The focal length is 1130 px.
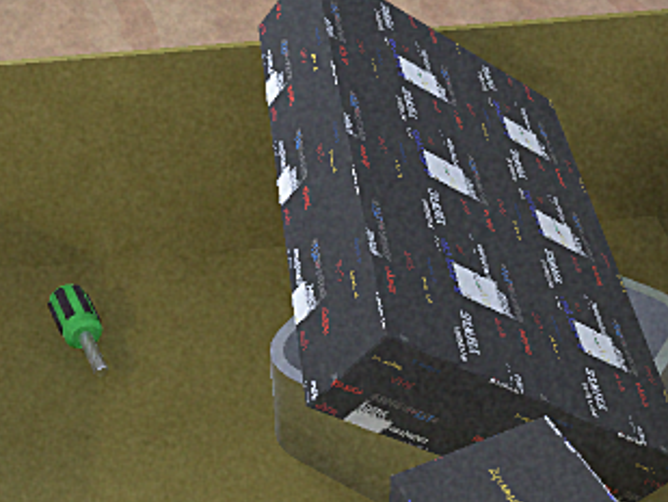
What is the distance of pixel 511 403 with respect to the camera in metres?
0.483

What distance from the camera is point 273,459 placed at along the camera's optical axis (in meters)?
0.674

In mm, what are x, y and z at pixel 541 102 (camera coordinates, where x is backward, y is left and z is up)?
(-716, -129, 92)

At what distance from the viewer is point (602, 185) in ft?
2.688

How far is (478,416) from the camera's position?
1.597 ft

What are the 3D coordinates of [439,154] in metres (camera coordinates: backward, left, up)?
(-0.576, -0.053, 0.048)

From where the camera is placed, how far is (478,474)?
334 millimetres

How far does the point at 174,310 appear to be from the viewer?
2.532 ft

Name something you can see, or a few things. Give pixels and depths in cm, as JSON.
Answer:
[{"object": "box", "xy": [448, 245], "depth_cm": 52.0}, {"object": "screwdriver", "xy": [78, 323], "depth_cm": 72.7}]

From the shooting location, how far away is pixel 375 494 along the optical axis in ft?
2.120

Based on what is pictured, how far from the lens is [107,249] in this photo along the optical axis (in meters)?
0.804
